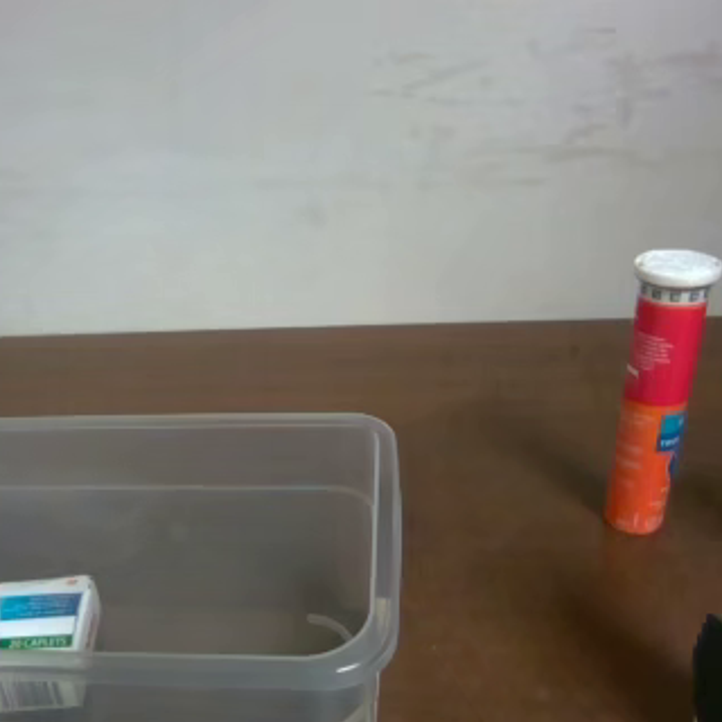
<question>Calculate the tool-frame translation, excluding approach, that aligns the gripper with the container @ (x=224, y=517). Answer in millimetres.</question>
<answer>28 millimetres left and 107 millimetres down.</answer>
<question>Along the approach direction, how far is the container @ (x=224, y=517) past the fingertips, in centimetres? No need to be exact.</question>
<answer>About 20 centimetres.</answer>
